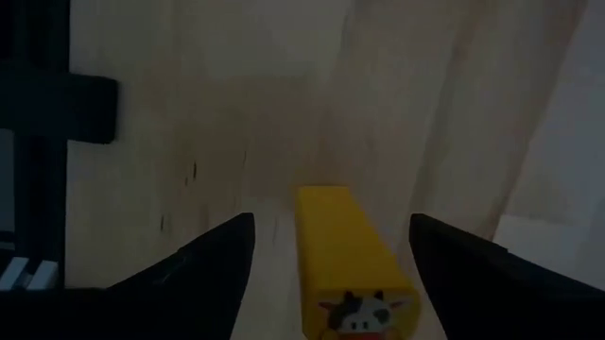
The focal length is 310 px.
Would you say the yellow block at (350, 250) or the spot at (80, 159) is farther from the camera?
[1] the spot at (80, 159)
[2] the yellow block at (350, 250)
[1]

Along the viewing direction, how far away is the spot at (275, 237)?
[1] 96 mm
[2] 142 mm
[2]

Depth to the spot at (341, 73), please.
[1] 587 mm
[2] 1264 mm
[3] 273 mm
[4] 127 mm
[4]

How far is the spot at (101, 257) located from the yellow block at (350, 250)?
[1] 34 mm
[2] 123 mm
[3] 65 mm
[2]

